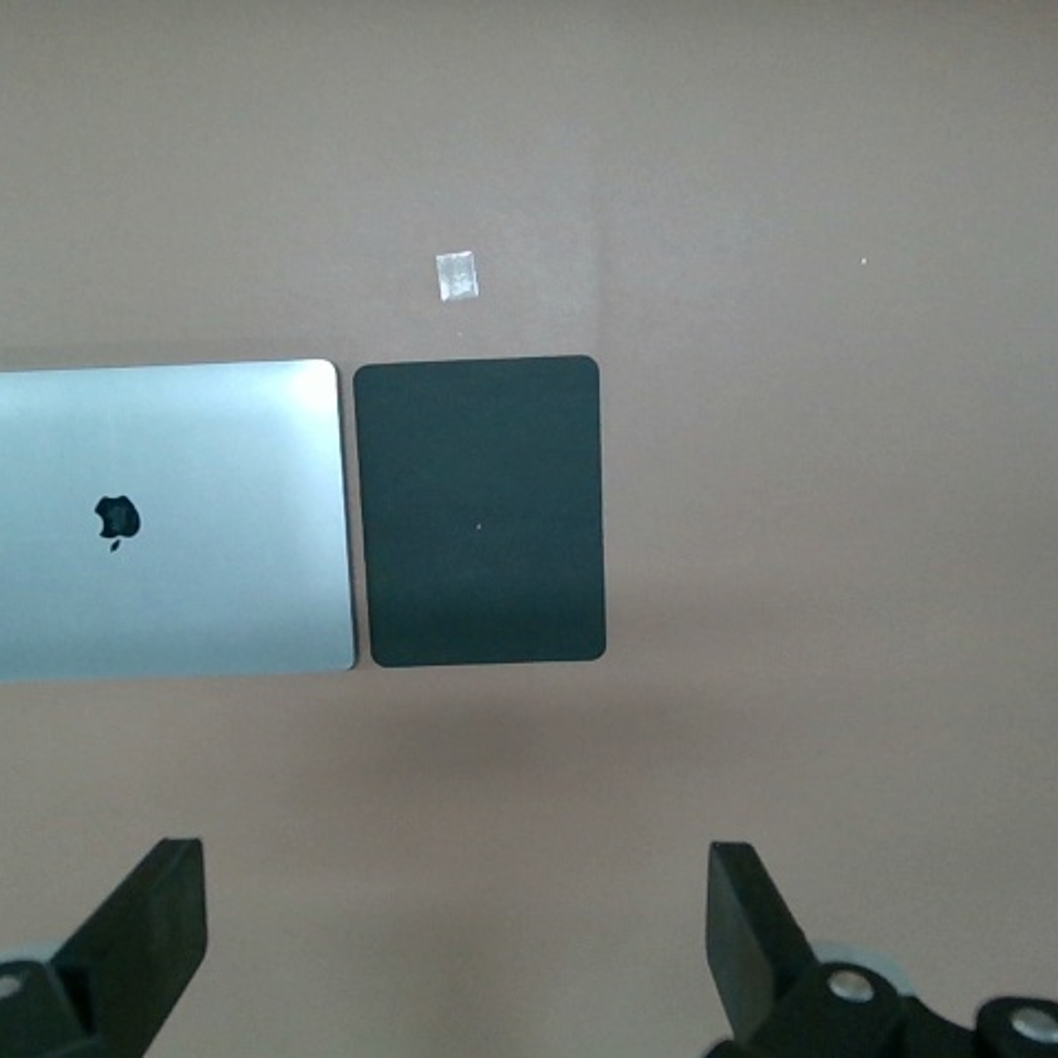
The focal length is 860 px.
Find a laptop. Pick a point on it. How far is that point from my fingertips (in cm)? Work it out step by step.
Where the fingertips would meet: pixel (458, 861), depth ≈ 16.4 cm
Laptop: pixel (111, 519), depth ≈ 57.5 cm
Forward = object depth - fingertip depth = 57.5 - 16.4 = 41.1 cm
Right of the fingertips ≈ -26.0 cm
Down from the fingertips ≈ -7.5 cm
Total distance = √(forward² + right² + down²) = √(41.1² + (-26.0)² + (-7.5)²) = 49.2 cm
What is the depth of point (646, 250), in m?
0.549
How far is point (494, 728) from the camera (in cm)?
59.9
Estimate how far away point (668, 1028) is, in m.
0.631
